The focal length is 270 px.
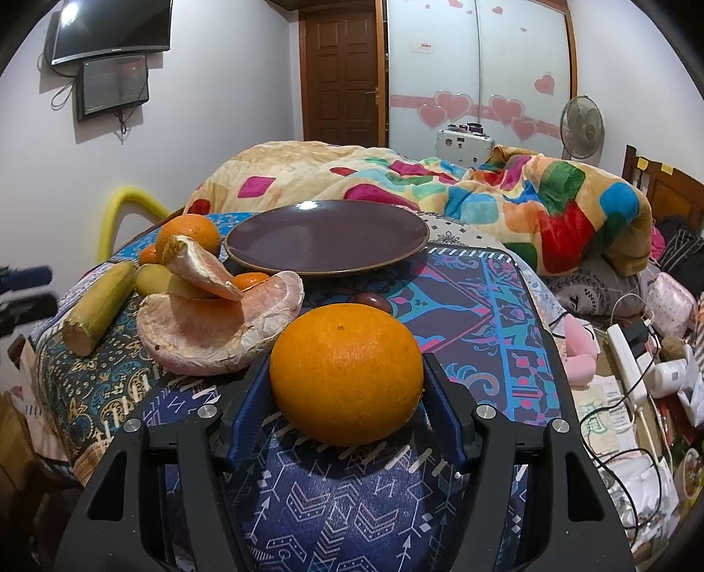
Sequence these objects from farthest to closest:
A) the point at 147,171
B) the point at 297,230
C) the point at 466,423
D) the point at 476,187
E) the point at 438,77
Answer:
1. the point at 438,77
2. the point at 147,171
3. the point at 476,187
4. the point at 297,230
5. the point at 466,423

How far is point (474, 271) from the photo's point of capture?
0.219 m

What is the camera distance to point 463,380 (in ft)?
0.426

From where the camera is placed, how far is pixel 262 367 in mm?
100

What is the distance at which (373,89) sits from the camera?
2.036 m

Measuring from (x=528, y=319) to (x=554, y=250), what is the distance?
38.5 centimetres

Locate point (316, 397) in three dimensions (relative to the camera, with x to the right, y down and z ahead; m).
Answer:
(-0.009, 0.035, 0.085)

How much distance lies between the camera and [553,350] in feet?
0.461

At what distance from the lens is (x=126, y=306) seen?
0.632 ft

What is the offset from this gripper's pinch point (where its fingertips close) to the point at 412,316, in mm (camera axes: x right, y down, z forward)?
(44, -20, 48)

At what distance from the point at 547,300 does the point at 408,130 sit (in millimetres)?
1844

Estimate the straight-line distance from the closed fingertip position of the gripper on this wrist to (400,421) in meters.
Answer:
0.045

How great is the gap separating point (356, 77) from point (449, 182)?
223.1cm

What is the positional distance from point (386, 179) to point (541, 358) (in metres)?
0.548

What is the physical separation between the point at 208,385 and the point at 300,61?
3.067 metres

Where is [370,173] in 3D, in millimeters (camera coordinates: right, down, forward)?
(57, -259, 553)

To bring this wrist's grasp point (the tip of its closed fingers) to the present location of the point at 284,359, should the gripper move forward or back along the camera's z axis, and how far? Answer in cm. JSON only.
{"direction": "back", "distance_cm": 3.3}

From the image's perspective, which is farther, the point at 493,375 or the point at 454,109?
the point at 454,109

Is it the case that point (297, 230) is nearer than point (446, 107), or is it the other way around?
point (297, 230)

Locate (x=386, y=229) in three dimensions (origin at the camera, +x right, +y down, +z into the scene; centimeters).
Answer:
(4.5, -6.5, 27.8)

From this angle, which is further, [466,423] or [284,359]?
[284,359]

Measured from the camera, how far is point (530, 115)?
132.3 cm

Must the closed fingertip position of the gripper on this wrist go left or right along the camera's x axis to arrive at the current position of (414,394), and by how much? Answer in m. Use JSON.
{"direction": "right", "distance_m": 0.025}

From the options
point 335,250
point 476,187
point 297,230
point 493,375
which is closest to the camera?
point 493,375

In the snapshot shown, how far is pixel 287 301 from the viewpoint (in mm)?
154

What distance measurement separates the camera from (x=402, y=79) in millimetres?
1525

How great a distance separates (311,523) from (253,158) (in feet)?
2.820
